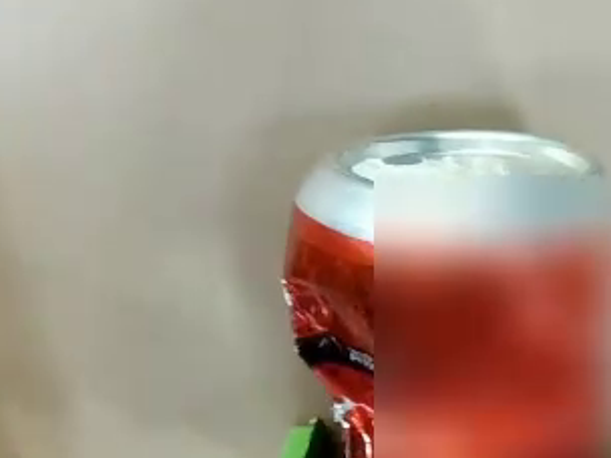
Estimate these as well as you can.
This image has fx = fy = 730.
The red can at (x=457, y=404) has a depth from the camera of 10.9 centimetres.
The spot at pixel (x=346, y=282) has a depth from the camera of 10.8 centimetres.
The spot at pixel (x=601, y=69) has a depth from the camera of 13.4 centimetres.
